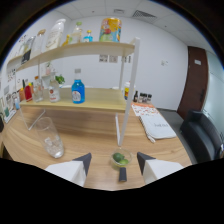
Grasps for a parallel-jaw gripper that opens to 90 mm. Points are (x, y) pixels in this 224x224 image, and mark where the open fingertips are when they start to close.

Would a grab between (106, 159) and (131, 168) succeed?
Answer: Yes

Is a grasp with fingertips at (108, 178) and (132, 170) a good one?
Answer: Yes

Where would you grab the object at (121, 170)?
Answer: [[105, 162], [132, 168]]

